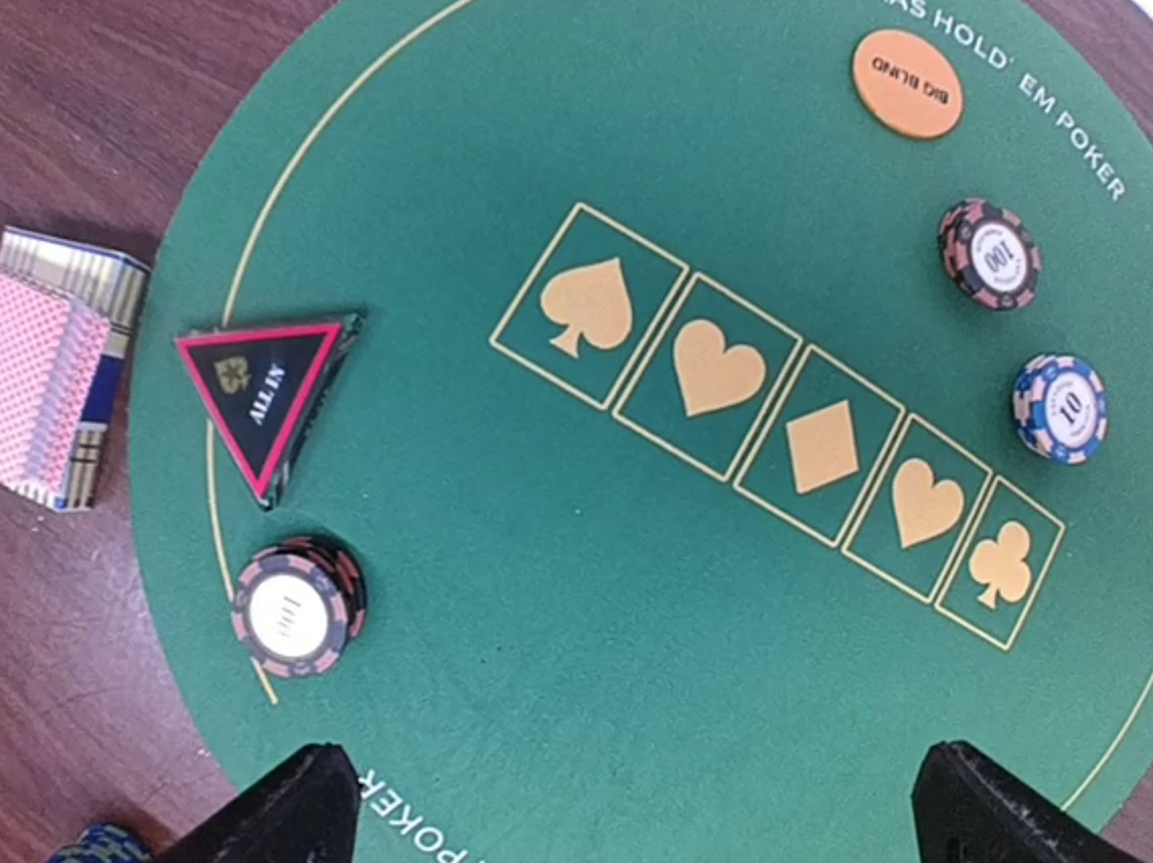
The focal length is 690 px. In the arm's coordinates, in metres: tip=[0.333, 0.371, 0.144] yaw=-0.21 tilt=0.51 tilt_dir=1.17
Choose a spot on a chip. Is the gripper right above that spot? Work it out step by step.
Chip: at (991, 254)
Spot straight below the gripper: (594, 636)
Error right in the image ≈ 0.145 m
Error up in the image ≈ 0.128 m
Image right, in the arm's axes = (cos(yaw), sin(yaw)) = (cos(-0.21), sin(-0.21)) = (0.978, -0.208)
Image up, in the arm's axes = (-sin(yaw), cos(yaw)) = (0.208, 0.978)
Move = error right × image right + error up × image up = 0.145 × (0.978, -0.208) + 0.128 × (0.208, 0.978) = (0.168, 0.095) m
Target = tip + move = (0.333, 0.371) + (0.168, 0.095) = (0.501, 0.466) m
Distance to move = √(0.168² + 0.095²) = 0.193 m
Lined up (within 0.02 m)? 0.193 ≥ 0.02, so no
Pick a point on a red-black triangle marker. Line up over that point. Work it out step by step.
Red-black triangle marker: at (262, 379)
Spot straight below the gripper: (594, 636)
Error right in the image ≈ -0.104 m
Error up in the image ≈ 0.081 m
Image right, in the arm's axes = (cos(yaw), sin(yaw)) = (cos(-0.21), sin(-0.21)) = (0.978, -0.208)
Image up, in the arm's axes = (-sin(yaw), cos(yaw)) = (0.208, 0.978)
Move = error right × image right + error up × image up = -0.104 × (0.978, -0.208) + 0.081 × (0.208, 0.978) = (-0.085, 0.101) m
Target = tip + move = (0.333, 0.371) + (-0.085, 0.101) = (0.248, 0.472) m
Distance to move = √((-0.085)² + 0.101²) = 0.132 m
Already lined up (within 0.02 m)? 0.132 ≥ 0.02, so no
